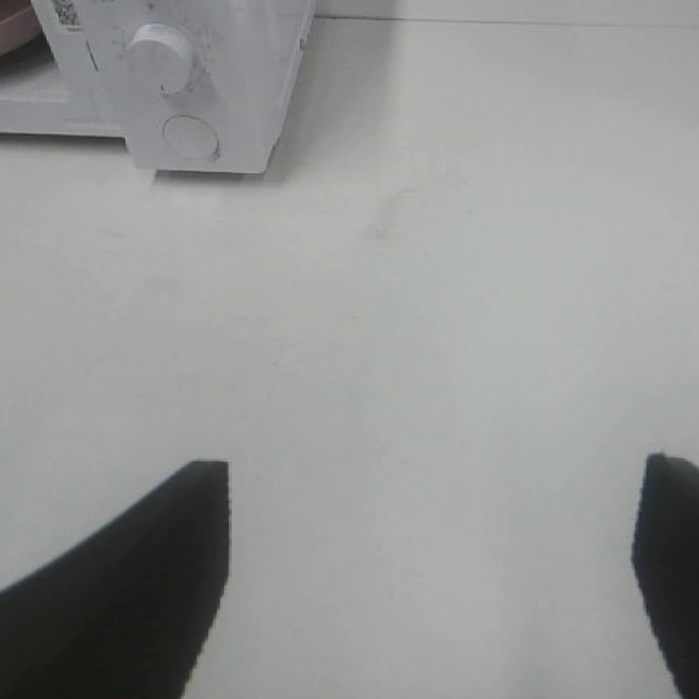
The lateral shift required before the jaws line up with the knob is 14.8 centimetres left.
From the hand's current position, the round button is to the left.
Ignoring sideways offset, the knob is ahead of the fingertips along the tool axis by 34.5 centimetres.
